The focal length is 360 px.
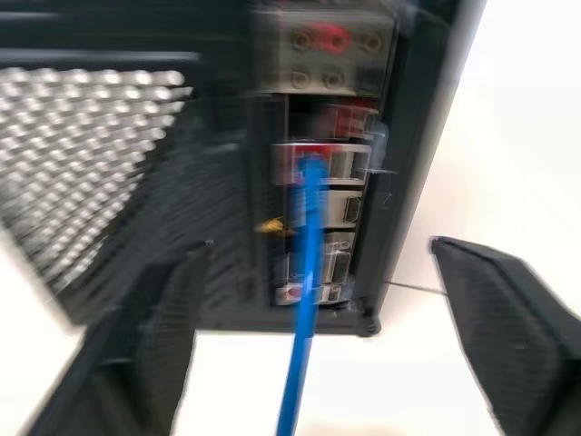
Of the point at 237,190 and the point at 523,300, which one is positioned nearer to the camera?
the point at 523,300

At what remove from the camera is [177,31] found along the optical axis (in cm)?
10.6

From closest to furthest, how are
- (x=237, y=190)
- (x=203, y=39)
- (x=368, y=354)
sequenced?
(x=203, y=39)
(x=237, y=190)
(x=368, y=354)

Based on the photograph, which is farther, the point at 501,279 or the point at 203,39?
the point at 203,39

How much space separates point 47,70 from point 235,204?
79 millimetres

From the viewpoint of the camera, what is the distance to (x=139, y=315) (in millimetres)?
65

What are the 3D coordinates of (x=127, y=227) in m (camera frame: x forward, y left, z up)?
(0.159, 0.071, -0.004)

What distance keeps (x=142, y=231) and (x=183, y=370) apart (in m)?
0.098

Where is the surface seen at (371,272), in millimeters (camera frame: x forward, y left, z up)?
(193, -46, -29)

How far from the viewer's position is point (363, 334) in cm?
22.0

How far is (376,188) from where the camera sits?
0.503ft

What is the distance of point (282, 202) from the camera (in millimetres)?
155

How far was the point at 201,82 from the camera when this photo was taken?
0.117 metres

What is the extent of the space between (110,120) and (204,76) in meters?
0.038

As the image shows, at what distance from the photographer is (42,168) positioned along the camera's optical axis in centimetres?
13.6

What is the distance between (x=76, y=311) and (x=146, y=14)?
0.533 feet

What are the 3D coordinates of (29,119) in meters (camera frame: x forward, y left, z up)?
(0.122, 0.088, 0.034)

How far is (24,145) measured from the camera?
0.129m

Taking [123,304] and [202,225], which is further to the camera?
[202,225]

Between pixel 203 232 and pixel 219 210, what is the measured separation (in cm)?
1.6

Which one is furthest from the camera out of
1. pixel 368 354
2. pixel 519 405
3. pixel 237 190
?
pixel 368 354

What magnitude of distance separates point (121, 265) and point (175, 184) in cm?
6.0

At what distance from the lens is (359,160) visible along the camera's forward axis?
0.144 m
